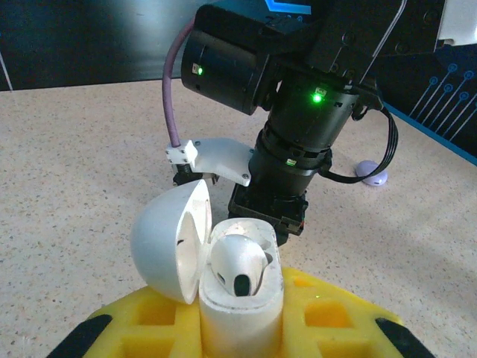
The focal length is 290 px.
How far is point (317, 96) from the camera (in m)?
0.19
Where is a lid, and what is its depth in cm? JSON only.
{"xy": [171, 230], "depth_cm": 6.2}
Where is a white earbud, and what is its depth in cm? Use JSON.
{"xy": [239, 261], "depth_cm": 6.5}
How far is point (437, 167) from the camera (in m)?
0.55
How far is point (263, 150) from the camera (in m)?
0.23
